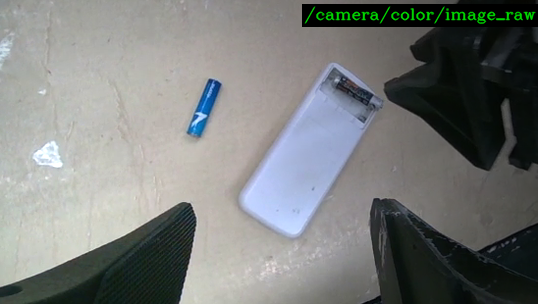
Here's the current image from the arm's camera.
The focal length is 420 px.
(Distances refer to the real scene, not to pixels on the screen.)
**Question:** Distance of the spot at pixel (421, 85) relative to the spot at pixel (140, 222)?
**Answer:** Around 0.207 metres

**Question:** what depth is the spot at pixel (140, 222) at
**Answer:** Around 0.301 metres

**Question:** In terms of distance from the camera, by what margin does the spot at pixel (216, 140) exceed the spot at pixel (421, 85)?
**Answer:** Around 0.095 metres

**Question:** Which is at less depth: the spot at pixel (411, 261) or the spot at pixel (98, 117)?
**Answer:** The spot at pixel (411, 261)

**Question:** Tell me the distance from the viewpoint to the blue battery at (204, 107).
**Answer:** Around 0.302 metres

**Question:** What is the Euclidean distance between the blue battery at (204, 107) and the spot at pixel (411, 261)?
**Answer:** Around 0.217 metres

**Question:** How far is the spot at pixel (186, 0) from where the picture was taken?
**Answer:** Around 0.309 metres

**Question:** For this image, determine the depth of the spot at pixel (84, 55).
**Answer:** Around 0.294 metres

